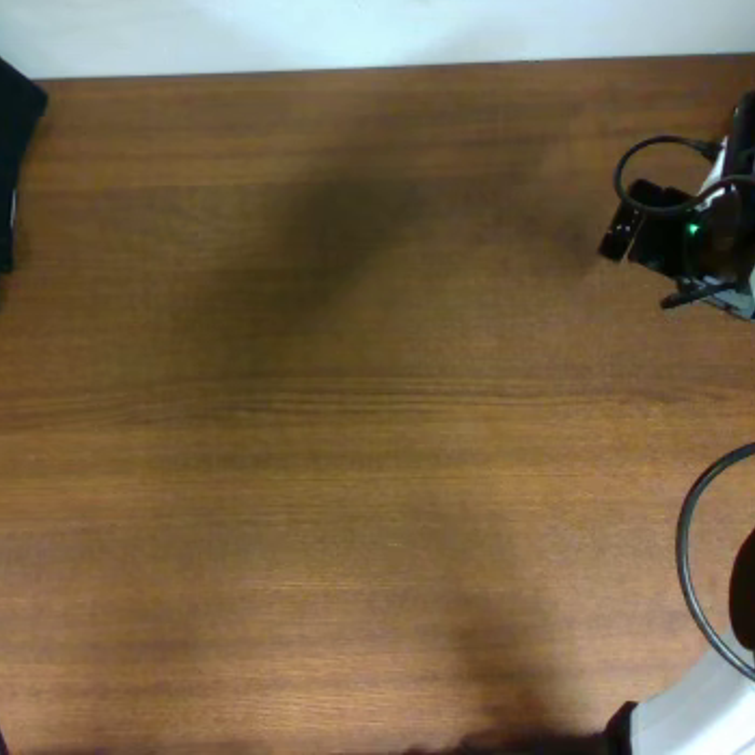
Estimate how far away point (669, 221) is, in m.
0.791
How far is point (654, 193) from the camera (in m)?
0.811
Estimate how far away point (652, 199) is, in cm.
81.1
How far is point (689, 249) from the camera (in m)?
0.757
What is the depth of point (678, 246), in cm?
77.7
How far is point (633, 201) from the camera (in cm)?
81.1
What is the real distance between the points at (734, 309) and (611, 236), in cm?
11.3
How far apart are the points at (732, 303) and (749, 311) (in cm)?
3.2
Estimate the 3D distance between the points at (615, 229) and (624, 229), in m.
0.007
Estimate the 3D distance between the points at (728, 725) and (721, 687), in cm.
2.6
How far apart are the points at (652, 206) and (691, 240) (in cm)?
6.3
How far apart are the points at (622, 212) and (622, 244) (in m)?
0.027
